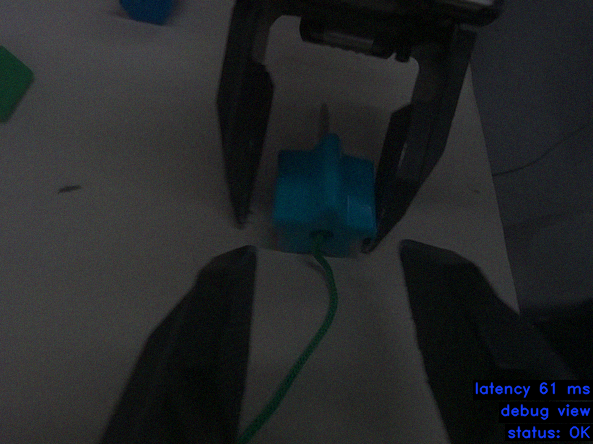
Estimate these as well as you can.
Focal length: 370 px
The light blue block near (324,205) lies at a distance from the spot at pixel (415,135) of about 1.3 inches.
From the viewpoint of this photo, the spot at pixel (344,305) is 4.6 inches away.
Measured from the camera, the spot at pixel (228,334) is 2.6 inches away.
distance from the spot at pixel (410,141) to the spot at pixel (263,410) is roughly 3.3 inches
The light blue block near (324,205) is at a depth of 4.2 inches.
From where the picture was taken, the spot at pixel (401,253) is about 3.7 inches away.
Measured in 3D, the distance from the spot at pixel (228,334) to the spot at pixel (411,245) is 2.0 inches.
